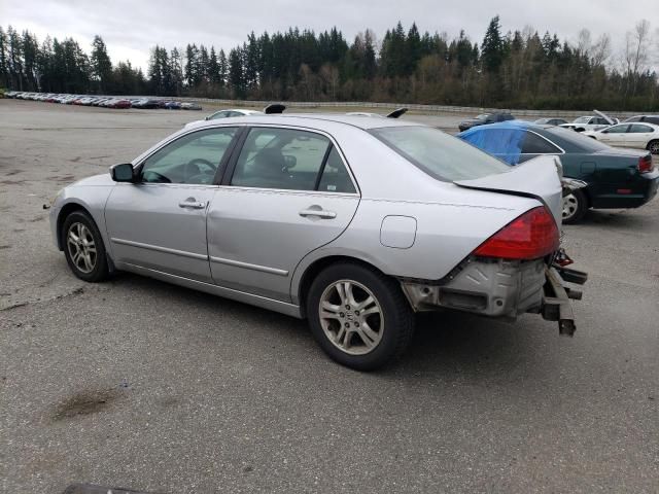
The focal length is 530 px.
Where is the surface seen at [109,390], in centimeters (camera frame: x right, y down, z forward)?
(-128, 84, 311)

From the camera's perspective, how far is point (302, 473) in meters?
2.45

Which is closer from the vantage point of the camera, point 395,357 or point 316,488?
point 316,488

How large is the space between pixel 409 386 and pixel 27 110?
61.5 meters

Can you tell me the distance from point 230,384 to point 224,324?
911 mm

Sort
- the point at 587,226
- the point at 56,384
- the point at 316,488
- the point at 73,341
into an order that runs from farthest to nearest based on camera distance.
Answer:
1. the point at 587,226
2. the point at 73,341
3. the point at 56,384
4. the point at 316,488

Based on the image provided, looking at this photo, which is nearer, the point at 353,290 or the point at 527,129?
the point at 353,290

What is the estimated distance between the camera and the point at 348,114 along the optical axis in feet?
14.1

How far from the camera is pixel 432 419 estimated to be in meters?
2.89

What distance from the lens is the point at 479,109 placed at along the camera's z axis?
7506 centimetres

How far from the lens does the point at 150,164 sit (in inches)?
173

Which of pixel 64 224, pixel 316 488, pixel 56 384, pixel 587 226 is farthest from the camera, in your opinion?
pixel 587 226

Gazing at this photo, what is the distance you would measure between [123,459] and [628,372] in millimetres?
3037

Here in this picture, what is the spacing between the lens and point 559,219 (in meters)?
3.28

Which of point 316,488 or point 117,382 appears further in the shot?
point 117,382

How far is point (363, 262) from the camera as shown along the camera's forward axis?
10.4ft

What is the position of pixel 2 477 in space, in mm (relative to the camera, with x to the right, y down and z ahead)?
(-1456, 1025, 2381)

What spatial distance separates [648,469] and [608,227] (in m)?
6.25

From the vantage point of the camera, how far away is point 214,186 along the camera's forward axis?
3.90 metres

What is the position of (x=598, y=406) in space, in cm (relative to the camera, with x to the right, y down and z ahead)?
(152, 90, 303)

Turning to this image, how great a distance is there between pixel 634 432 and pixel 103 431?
2741 mm

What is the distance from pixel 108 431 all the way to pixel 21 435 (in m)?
0.42

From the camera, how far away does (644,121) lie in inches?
984
